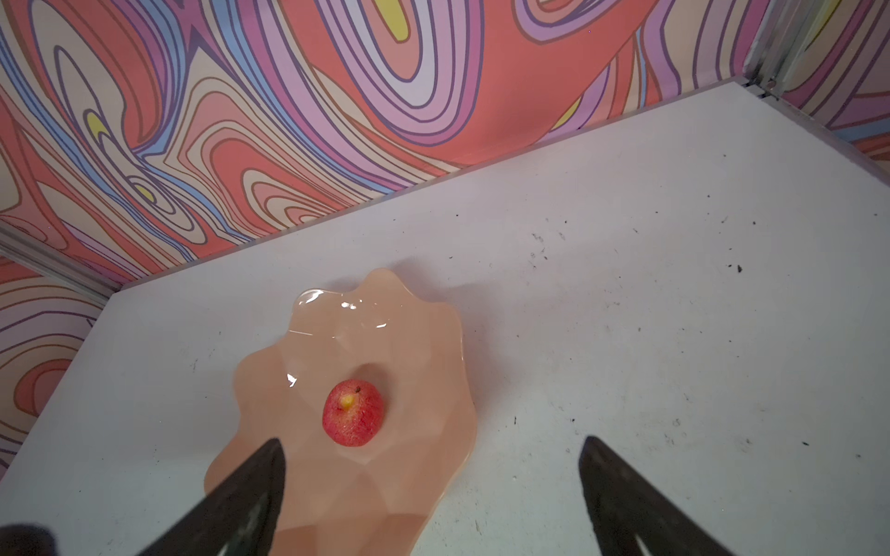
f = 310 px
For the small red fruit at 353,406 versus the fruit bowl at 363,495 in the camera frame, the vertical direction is up.
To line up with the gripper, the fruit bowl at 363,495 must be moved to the right in this image.
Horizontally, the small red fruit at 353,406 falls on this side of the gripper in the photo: left
